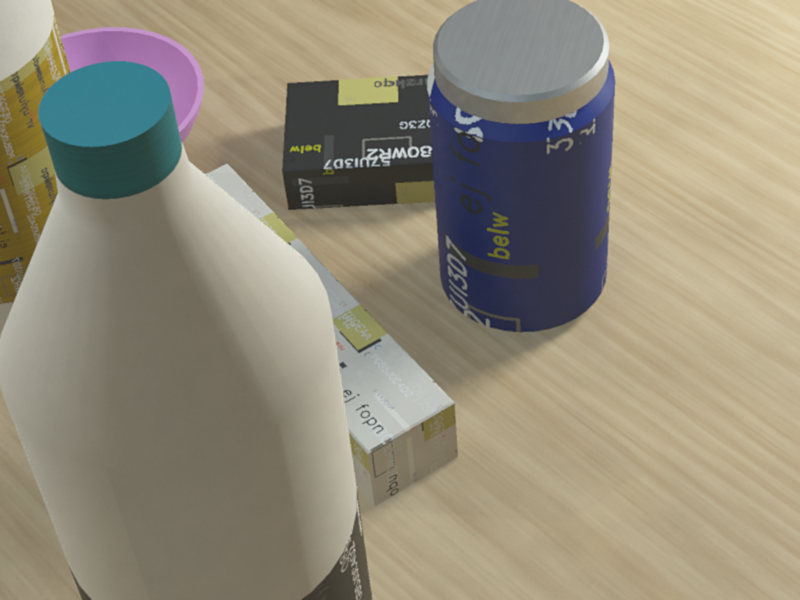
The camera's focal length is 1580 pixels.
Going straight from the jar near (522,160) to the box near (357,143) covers 16 centimeters.
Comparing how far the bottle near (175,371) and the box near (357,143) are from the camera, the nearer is the bottle.
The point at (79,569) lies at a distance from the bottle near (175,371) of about 9 centimeters.
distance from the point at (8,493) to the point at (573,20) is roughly 31 centimeters
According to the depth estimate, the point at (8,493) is 67 centimeters from the camera.
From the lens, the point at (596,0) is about 88 centimeters away.
